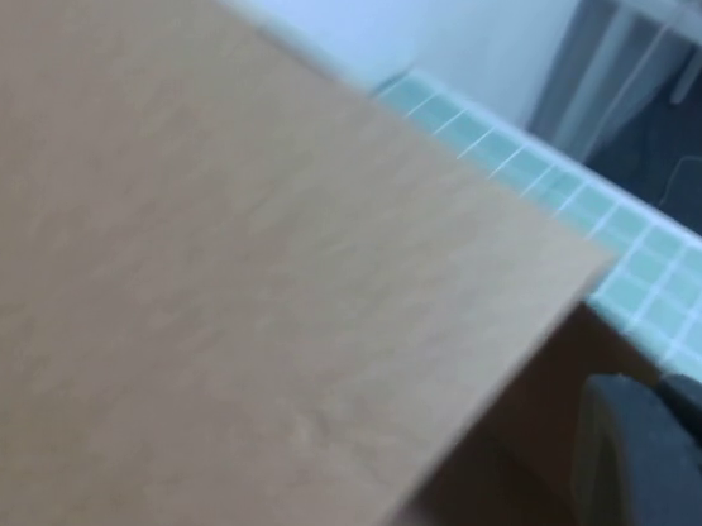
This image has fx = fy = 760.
**Roughly how far is pixel x=324, y=392 from pixel x=407, y=339 in the actual scene?**
It comes to 3.5 cm.

**I'd like the distance from the camera to pixel x=697, y=15.**
I'd estimate 123.4 cm.

**how far pixel x=636, y=524 from pixel x=49, y=354**
~18.7 cm

**Estimate how far from the lens pixel x=299, y=371 is.**
About 23.1 cm from the camera.

**Pixel x=697, y=15 to pixel x=299, y=371, how far?**
roughly 122.7 cm

**How far off is pixel x=407, y=339 from whoever took this picture?**
Roughly 24.6 cm.

